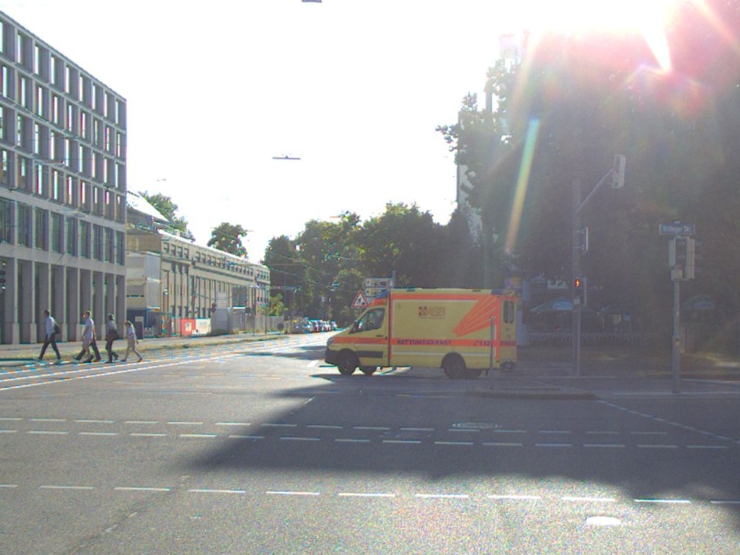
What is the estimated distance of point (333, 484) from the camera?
11919 mm

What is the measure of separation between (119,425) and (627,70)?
99.9 ft

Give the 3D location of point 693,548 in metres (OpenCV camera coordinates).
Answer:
(2.35, 1.88, 8.58)

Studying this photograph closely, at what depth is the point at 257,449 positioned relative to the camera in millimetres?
15095

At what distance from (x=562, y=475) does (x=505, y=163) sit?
36709mm

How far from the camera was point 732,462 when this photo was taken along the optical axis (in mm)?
14145

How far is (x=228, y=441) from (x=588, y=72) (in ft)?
109

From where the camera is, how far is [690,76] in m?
43.2

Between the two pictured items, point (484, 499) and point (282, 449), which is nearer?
point (484, 499)

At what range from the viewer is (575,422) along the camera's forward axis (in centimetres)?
1924

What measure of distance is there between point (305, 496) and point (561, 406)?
11.6m

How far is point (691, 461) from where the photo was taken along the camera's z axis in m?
14.3

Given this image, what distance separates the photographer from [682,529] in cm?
939

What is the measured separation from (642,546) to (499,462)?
5341 mm

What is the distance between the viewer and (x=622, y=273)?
4646cm

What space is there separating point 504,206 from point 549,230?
6.69 ft

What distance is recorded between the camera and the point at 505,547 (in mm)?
8625

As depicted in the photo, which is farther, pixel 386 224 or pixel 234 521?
pixel 386 224

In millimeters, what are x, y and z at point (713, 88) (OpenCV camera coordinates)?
(12251, -6456, 42409)

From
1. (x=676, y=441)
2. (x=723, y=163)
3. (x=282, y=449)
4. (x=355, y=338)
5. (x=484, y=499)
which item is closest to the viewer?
(x=484, y=499)

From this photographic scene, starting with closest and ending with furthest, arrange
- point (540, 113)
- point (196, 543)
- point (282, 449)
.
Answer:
1. point (196, 543)
2. point (282, 449)
3. point (540, 113)

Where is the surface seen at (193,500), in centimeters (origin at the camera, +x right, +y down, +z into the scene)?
(-154, 187, 1071)
